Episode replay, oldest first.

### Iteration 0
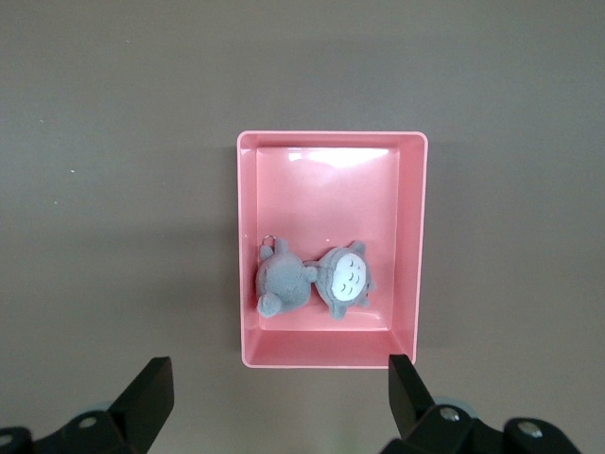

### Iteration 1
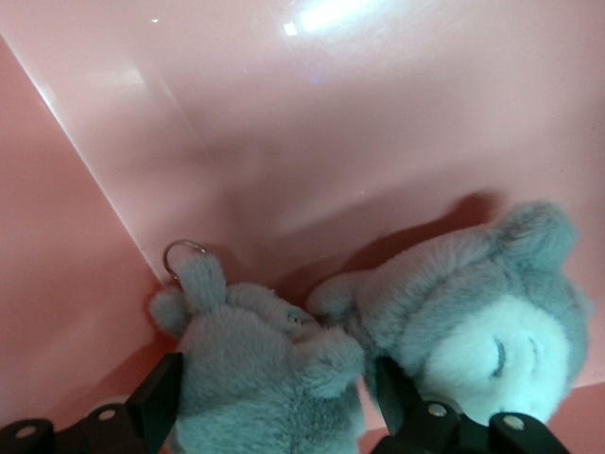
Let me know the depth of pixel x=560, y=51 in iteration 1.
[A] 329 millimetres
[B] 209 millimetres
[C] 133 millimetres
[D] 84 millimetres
[C] 133 millimetres
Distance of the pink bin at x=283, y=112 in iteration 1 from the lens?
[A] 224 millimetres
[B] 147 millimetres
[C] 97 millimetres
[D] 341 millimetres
[B] 147 millimetres
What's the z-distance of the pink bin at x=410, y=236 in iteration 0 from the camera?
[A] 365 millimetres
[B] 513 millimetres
[B] 513 millimetres
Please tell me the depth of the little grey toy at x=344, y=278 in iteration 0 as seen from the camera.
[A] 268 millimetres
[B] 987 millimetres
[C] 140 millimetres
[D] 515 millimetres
[D] 515 millimetres
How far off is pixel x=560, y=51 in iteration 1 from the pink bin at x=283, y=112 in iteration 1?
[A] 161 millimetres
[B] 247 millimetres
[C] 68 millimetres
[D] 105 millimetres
[D] 105 millimetres
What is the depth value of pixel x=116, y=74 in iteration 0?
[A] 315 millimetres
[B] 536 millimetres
[B] 536 millimetres
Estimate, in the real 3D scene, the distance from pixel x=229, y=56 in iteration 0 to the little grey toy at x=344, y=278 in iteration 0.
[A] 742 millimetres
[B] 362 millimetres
[B] 362 millimetres
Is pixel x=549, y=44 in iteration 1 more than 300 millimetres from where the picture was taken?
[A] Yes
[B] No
[B] No
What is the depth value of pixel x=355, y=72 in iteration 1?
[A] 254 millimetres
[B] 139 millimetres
[B] 139 millimetres
